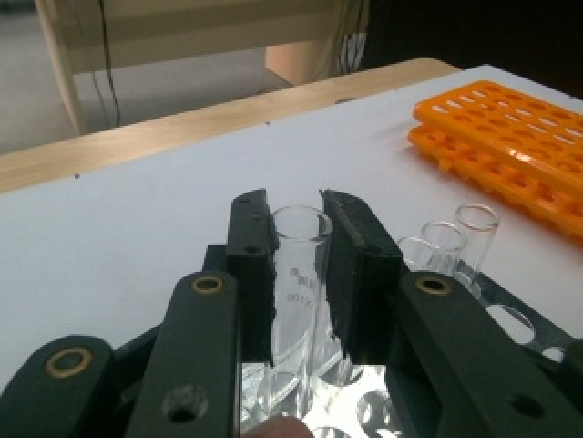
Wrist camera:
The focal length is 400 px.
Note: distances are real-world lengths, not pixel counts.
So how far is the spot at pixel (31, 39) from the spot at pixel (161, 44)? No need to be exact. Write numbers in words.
Six feet
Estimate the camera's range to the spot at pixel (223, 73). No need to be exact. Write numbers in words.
Seven feet
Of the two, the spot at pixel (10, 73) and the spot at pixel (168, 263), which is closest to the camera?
The spot at pixel (168, 263)
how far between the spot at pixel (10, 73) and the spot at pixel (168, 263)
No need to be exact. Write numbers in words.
Eight feet
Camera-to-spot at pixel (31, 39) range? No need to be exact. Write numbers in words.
Eight feet
